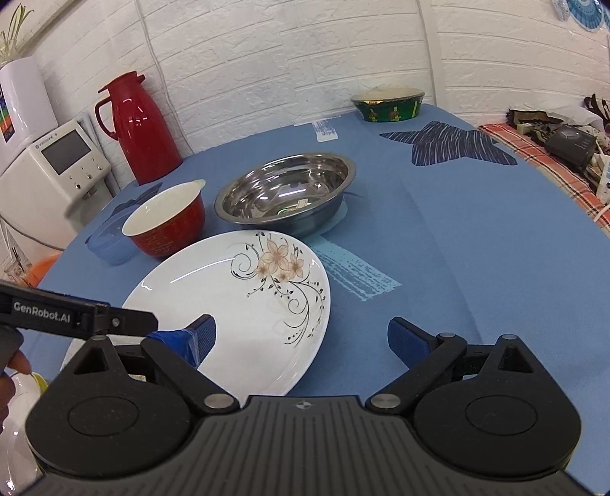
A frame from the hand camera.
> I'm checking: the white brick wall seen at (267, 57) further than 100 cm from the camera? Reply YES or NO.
NO
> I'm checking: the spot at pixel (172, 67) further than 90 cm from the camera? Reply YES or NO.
NO
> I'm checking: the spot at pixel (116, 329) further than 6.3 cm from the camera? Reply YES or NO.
YES
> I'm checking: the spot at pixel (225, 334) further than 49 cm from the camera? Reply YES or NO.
NO
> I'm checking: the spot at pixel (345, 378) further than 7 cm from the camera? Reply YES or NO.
YES
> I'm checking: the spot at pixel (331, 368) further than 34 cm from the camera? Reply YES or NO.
NO
